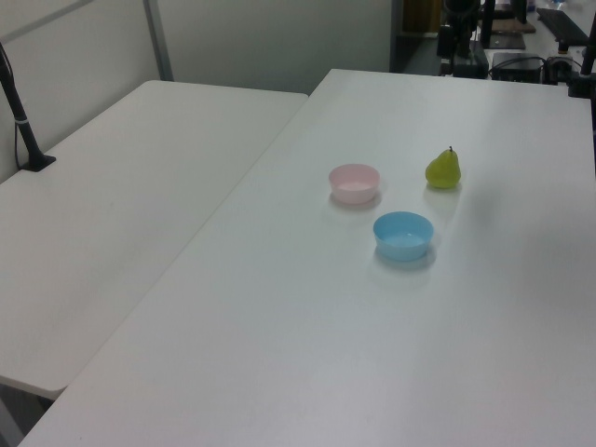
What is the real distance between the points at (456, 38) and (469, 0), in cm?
7.8
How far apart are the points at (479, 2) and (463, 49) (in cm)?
13.0
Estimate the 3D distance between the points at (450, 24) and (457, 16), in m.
0.019
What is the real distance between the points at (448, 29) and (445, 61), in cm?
7.2
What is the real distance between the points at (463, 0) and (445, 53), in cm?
9.7
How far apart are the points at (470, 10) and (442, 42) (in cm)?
7.4
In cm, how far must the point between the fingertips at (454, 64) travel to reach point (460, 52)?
4.4
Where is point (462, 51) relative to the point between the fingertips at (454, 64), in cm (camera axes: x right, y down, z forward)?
2.1, -3.3, 2.1
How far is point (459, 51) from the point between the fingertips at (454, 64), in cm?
4.5
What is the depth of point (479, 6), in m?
1.070
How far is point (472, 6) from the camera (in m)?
1.058
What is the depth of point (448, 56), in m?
1.084
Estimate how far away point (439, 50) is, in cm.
108.9
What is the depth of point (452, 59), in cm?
111.0
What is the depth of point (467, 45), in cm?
117.4
